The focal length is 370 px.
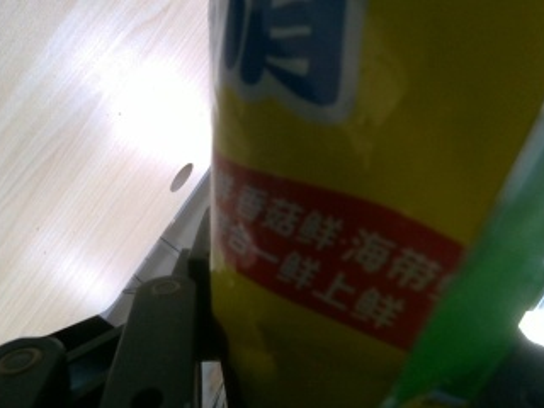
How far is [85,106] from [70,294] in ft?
0.73

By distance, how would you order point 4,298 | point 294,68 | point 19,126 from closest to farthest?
1. point 294,68
2. point 19,126
3. point 4,298

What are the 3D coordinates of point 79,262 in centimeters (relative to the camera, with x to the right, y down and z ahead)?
(-18.6, 5.6, 34.7)

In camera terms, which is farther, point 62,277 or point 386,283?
point 62,277

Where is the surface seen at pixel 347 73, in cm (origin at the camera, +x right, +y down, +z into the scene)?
(1.0, -1.7, 4.8)

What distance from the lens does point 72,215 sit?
0.966ft

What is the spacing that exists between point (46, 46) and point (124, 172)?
14.2 cm

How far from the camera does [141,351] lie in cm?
6.1

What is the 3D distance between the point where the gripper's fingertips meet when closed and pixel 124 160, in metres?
0.24

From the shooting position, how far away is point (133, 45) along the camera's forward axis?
241 millimetres

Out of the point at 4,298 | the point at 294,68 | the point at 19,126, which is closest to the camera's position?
the point at 294,68

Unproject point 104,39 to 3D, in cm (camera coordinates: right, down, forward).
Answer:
(-10.2, -10.0, 21.9)

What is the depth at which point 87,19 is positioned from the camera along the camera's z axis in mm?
202

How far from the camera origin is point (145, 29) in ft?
0.79

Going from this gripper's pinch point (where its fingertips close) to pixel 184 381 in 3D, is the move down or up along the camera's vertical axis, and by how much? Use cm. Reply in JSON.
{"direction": "down", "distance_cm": 2.1}

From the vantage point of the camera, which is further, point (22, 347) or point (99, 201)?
point (99, 201)

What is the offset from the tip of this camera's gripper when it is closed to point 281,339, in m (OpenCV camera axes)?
(-0.002, 0.016, -0.051)

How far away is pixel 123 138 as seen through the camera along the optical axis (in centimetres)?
29.1

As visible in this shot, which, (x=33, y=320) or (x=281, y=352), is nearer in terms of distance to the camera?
(x=281, y=352)

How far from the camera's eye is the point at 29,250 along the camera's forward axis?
0.28 metres

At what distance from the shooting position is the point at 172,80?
300 millimetres

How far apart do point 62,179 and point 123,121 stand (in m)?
0.06

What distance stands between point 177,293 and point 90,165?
0.24 m

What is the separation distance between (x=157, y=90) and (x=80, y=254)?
0.17 meters

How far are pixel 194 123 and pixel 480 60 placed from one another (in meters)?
0.35

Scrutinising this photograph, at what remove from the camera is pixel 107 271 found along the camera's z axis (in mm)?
410

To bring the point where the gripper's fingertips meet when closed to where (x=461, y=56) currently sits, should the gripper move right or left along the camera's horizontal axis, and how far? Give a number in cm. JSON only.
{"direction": "right", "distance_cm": 1.9}
